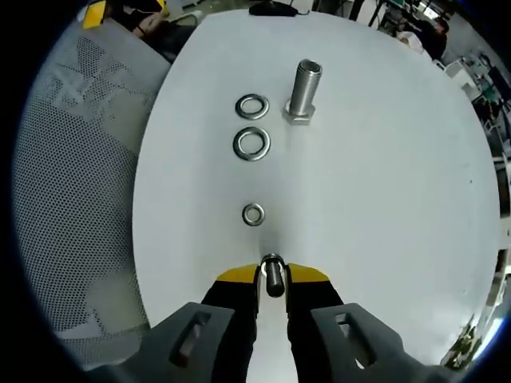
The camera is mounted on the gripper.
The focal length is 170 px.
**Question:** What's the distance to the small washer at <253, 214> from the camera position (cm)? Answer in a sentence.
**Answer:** From where the picture was taken, the small washer at <253, 214> is about 14.3cm away.

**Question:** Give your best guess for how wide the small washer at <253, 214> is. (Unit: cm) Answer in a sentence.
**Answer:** The small washer at <253, 214> is roughly 1.9cm across.

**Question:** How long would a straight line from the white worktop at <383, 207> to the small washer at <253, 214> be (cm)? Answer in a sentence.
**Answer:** The white worktop at <383, 207> and the small washer at <253, 214> are 13.2cm apart.

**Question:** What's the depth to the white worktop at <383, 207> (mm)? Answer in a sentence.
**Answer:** The estimated depth of the white worktop at <383, 207> from the camera is 142mm.

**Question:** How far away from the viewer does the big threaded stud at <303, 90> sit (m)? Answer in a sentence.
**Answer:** Measured from the camera, the big threaded stud at <303, 90> is 0.119m away.

